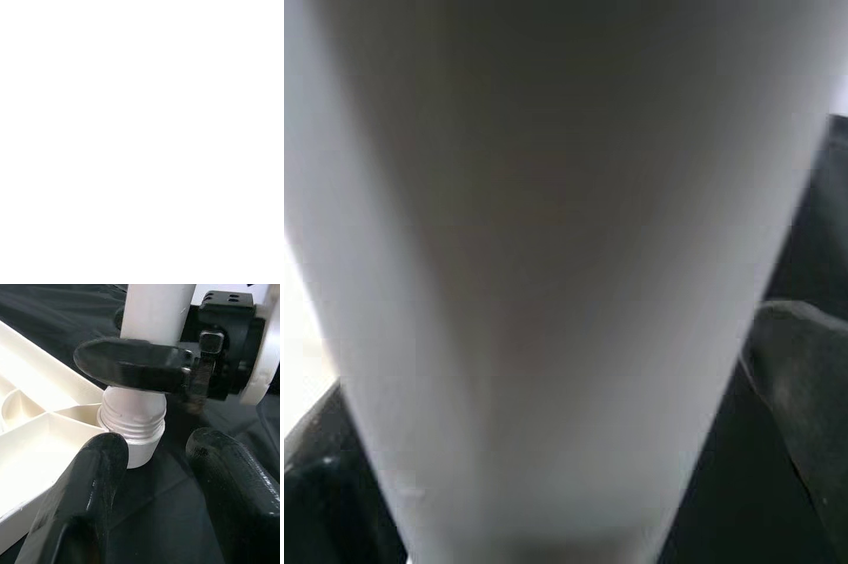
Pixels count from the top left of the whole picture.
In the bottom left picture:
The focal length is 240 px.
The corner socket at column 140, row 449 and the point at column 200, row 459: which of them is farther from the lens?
corner socket at column 140, row 449
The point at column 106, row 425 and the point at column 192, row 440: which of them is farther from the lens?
point at column 106, row 425
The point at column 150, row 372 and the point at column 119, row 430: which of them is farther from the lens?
point at column 119, row 430
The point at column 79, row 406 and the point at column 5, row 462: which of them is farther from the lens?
point at column 79, row 406
